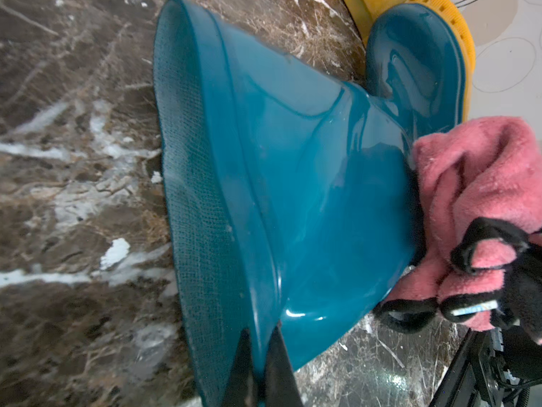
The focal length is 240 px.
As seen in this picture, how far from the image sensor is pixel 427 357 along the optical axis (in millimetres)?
247

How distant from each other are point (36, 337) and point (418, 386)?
0.923 feet

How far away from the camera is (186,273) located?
103 mm

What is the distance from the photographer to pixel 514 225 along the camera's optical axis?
0.154 m

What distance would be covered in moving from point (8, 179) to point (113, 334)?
0.064 meters

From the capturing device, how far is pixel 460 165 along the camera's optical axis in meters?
0.181

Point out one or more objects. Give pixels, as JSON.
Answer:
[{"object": "teal rubber boot", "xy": [288, 176]}]

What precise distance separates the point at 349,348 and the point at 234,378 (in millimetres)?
135

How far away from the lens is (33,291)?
0.076m

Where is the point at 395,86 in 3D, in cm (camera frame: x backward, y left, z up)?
(-25.1, -12.5, 11.1)

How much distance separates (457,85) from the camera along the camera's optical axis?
8.97 inches

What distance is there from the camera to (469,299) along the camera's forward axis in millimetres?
156

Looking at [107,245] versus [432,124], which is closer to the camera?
[107,245]

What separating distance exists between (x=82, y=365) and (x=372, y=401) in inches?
7.42

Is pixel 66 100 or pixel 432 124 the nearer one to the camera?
pixel 66 100

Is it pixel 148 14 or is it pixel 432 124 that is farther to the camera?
pixel 432 124

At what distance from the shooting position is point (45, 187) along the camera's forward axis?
0.084 metres

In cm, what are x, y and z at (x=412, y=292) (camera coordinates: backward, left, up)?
(-17.4, -9.8, -5.8)
